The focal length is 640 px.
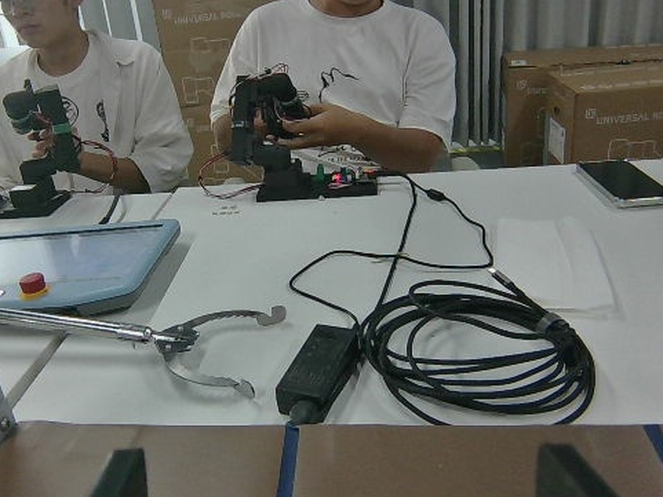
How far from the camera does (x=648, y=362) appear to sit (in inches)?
24.15

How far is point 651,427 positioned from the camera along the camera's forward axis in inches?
17.18

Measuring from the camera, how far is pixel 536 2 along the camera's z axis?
3107 mm

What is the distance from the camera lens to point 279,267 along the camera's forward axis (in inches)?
32.92

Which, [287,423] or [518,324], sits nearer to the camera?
[287,423]

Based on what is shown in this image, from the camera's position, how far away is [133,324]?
2.242 ft

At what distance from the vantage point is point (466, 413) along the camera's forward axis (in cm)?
56.8

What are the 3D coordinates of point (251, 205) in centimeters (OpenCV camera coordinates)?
(-13.0, -6.9, 103.4)

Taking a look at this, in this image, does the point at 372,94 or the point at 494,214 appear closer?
the point at 494,214

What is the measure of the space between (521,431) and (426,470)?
0.243 feet

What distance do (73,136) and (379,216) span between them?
1.839 feet

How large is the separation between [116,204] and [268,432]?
703 millimetres

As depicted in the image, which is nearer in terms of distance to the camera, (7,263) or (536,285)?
(536,285)

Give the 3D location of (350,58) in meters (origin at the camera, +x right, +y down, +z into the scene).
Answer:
(0.042, -0.415, 1.394)

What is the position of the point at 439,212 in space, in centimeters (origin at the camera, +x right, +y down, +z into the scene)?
(15.6, -5.3, 94.7)

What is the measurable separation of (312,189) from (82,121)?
2.131 ft

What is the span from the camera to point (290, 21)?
1.417 meters

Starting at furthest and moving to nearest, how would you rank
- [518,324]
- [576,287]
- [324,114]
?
[324,114]
[576,287]
[518,324]

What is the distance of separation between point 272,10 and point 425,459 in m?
1.236

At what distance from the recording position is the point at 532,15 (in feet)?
10.287

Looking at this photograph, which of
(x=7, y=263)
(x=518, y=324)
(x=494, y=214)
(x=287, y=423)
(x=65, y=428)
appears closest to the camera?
(x=65, y=428)

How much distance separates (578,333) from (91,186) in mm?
951

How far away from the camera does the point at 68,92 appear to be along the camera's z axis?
137.7 cm
